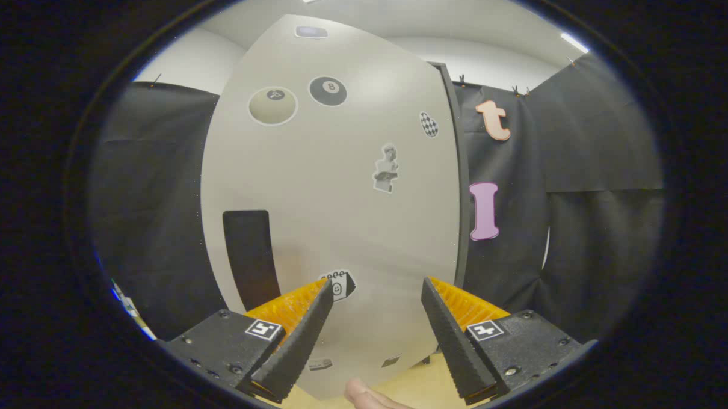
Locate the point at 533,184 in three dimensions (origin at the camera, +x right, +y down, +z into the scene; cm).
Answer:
(84.5, -11.7, 67.9)

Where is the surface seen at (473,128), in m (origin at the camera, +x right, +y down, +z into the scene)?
(0.528, -0.427, 0.761)

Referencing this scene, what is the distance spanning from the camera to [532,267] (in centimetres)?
67.9

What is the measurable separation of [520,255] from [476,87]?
1065 millimetres

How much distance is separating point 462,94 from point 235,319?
1.168 m

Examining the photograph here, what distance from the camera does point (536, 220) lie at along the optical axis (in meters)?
0.679

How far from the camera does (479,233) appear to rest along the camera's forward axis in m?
0.780

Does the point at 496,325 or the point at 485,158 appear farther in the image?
the point at 485,158

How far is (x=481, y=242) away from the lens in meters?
0.783

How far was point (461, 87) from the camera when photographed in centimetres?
75.5

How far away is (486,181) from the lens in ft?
2.505

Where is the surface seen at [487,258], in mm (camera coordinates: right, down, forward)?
(600, 309, 776)

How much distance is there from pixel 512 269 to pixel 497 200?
0.436 meters

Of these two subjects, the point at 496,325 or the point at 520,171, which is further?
the point at 520,171

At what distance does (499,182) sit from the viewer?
743 millimetres

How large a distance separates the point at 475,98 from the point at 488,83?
8.00 inches

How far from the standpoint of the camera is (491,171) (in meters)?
0.752

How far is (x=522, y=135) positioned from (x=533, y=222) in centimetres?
52.0

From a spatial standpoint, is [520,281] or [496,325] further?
[520,281]

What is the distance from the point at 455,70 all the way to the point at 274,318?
132.8cm
